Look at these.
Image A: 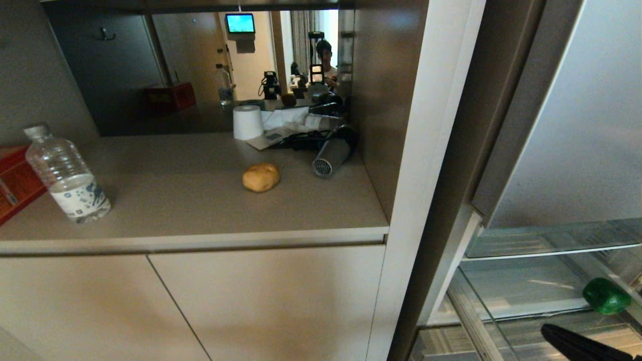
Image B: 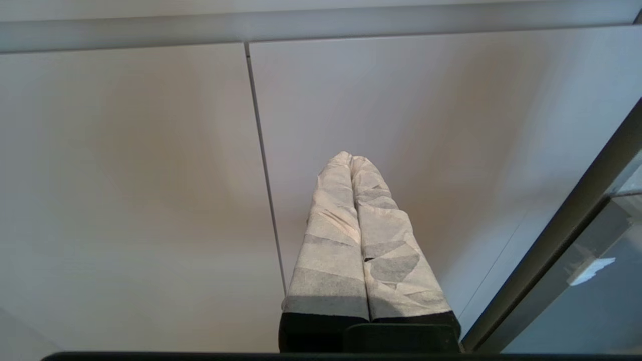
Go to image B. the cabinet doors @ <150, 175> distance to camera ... 0.436 meters.
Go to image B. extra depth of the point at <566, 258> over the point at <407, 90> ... 0.266 meters.
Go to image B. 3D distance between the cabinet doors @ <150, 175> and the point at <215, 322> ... 0.465 meters.
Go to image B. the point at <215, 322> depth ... 0.762 meters.
